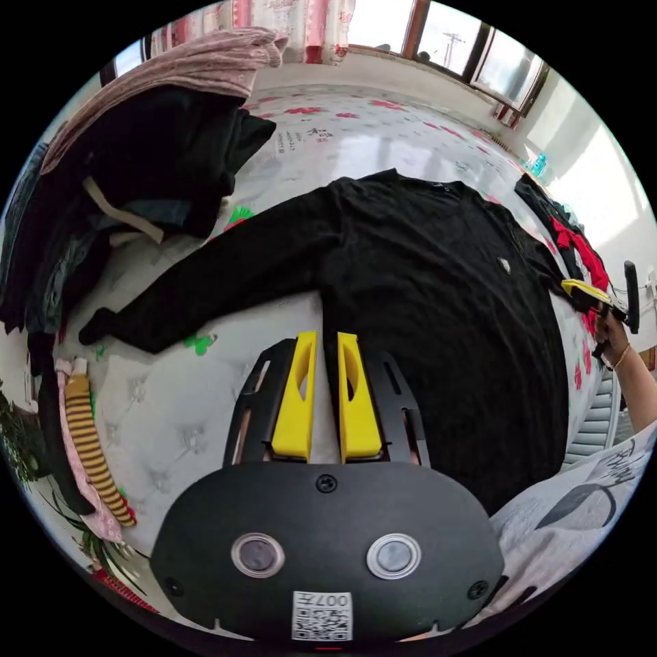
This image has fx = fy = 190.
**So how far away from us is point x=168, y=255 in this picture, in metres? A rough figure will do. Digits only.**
0.28

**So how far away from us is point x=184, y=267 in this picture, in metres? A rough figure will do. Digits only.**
0.25

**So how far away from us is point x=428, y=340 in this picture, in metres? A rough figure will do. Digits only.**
0.25

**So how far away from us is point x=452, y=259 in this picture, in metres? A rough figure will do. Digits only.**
0.28

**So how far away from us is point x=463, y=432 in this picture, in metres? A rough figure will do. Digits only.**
0.22

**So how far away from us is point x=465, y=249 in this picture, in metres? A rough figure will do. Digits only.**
0.30

